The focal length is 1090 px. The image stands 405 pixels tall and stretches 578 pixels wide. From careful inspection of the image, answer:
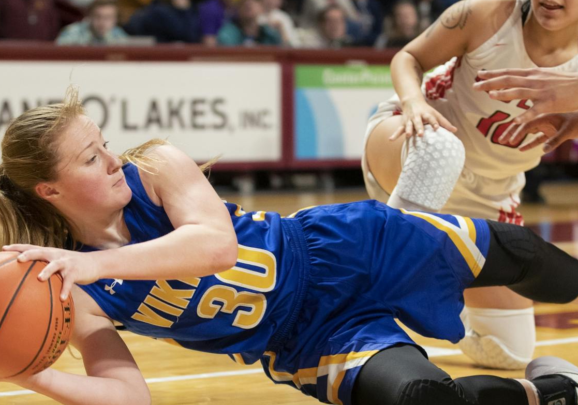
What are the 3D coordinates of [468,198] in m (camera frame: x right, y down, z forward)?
(0.67, -0.02, 4.06)

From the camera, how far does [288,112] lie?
985 centimetres

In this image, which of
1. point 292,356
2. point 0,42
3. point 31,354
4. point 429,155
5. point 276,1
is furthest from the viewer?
point 276,1

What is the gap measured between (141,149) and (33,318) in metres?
0.60

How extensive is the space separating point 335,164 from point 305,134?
411 millimetres

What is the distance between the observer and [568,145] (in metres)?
10.4

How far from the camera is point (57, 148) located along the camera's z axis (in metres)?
2.66

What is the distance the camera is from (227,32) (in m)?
10.5

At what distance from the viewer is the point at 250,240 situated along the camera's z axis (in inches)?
112

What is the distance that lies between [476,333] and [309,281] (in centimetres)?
103

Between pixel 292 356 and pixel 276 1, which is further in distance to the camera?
pixel 276 1

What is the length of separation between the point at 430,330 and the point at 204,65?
6935mm

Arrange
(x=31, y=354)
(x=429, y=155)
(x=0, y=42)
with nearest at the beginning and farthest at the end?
(x=31, y=354)
(x=429, y=155)
(x=0, y=42)

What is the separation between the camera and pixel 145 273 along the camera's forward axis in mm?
2470

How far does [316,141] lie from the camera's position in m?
9.96

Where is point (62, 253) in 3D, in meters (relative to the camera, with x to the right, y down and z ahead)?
(-0.51, 0.11, 2.46)

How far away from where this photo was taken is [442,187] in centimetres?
343

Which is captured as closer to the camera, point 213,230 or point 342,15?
point 213,230

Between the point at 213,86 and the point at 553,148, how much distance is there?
23.0 feet

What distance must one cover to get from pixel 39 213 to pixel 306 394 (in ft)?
2.89

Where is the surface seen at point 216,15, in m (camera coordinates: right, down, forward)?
(-0.73, -1.88, 10.98)

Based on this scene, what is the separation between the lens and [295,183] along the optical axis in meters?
10.8
